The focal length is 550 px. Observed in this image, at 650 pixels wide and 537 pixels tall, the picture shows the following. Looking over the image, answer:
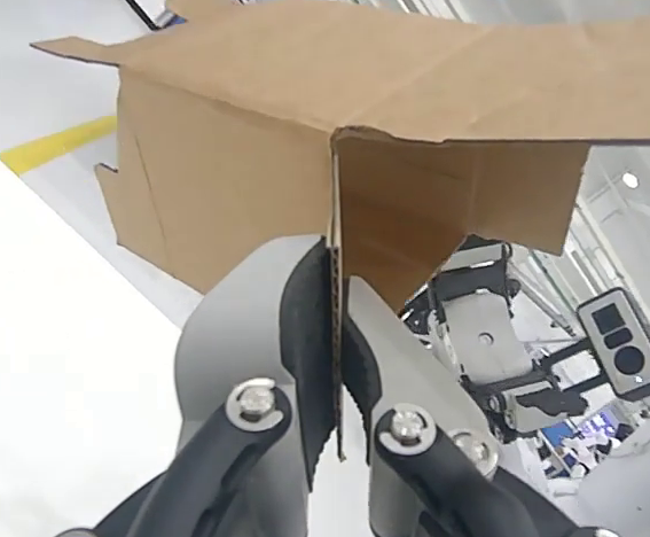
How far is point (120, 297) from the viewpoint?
660mm

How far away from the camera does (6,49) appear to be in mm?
2579

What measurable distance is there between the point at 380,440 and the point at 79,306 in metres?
0.56

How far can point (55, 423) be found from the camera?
43.8 cm

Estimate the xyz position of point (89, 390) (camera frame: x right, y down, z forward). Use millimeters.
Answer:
(-217, 113, 502)

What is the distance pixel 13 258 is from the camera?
1.749 feet

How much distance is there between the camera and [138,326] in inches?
25.49

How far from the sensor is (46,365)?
475 mm

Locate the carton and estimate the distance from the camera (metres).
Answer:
(459, 122), 0.116 metres

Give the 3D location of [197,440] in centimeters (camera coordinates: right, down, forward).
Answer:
(-1.9, 2.6, 8.3)

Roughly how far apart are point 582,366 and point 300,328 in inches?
11.43

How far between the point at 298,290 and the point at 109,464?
16.52 inches

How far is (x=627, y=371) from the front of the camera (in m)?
0.32

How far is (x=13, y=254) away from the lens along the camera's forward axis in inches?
21.18

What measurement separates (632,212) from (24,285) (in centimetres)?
702.8
